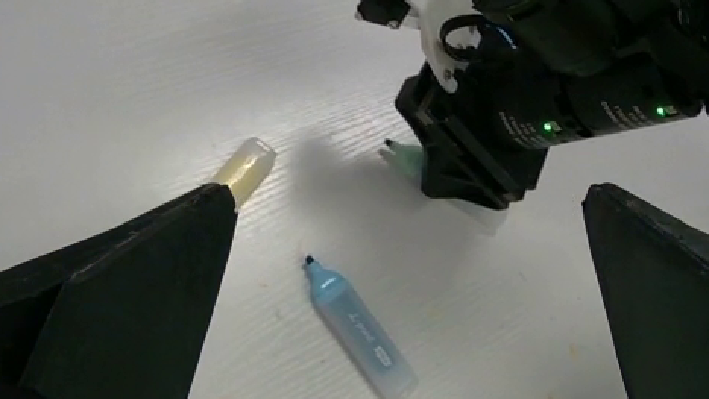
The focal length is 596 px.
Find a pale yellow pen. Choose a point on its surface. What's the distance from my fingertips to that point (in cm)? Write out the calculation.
Where the fingertips would meet: pixel (407, 195), depth ≈ 14.9 cm
Pale yellow pen: pixel (246, 167), depth ≈ 37.6 cm
Ahead = object depth - fingertip depth = 37.6 - 14.9 = 22.7 cm
Right of the fingertips ≈ -11.1 cm
Down from the fingertips ≈ 0.7 cm
Total distance = √(ahead² + right² + down²) = √(22.7² + (-11.1)² + 0.7²) = 25.3 cm
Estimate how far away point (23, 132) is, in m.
0.348
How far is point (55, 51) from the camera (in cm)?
37.5
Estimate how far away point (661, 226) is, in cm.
10.9
